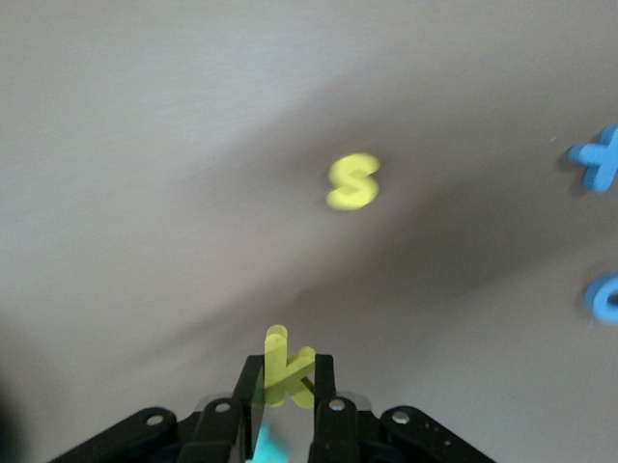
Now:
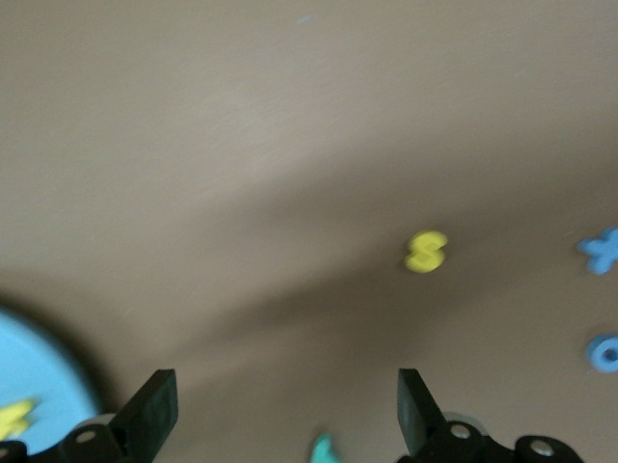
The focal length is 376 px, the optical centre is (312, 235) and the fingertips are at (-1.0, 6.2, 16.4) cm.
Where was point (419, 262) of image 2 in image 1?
[345, 196]
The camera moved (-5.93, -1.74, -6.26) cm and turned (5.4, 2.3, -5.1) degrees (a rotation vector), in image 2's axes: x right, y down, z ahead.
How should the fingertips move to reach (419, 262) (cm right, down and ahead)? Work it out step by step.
Same point in image 1: (345, 196)
Lens distortion: small
Corrected for the turn = (345, 196) rotated by (-5.4, -2.3, 5.1) degrees = (331, 234)
Parallax in x = 331 - 419 = -88 px
Pixels from centre = 331 - 312 = 19 px
Depth = (focal length · move right - pixels from centre · move ahead) / parallax = (376 · (-5.93) - 19 · (-6.26)) / (-88) = (-2229.68 - (-118.94)) / (-88) = -2110.74 / (-88) = 24.0 cm
Right of the camera = (x - centre x) · depth / focal length = (419 - 312) · 24.0 / 376 = 6.8 cm
Down from the camera = (y - centre y) · depth / focal length = (262 - 235) · 24.0 / 376 = 1.7 cm
Offset = (right, down, depth) - fingertips = (6.8, 1.7, 24.0) - (-1.0, 6.2, 16.4) = (7.8, -4.5, 7.6) cm
Between the fingers? no
